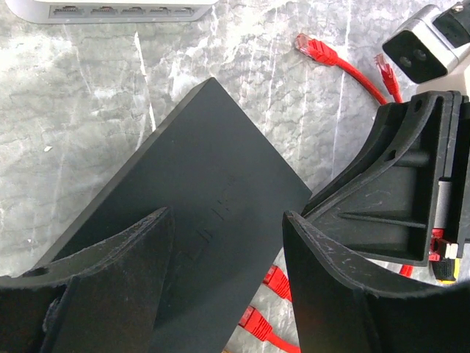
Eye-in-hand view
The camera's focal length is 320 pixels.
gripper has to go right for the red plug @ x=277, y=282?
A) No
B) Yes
B) Yes
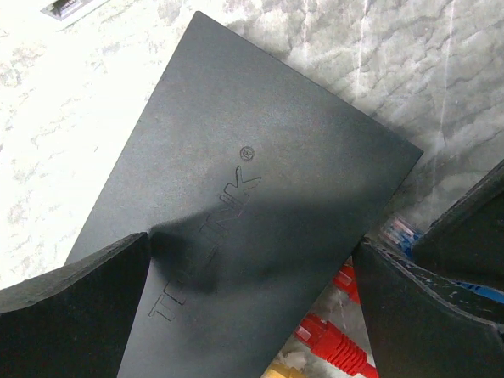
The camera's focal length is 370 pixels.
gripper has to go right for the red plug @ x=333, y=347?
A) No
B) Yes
B) Yes
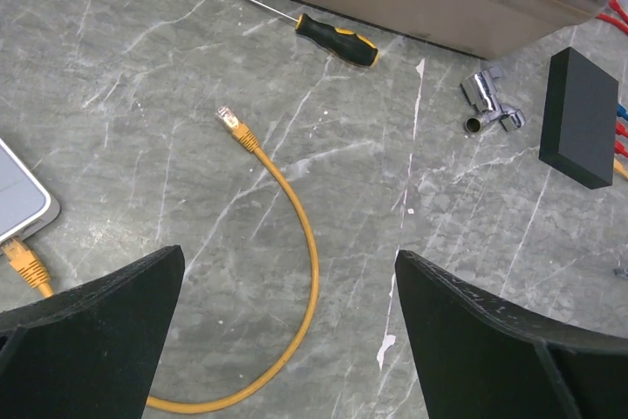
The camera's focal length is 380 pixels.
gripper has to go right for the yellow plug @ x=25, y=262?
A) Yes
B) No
B) No
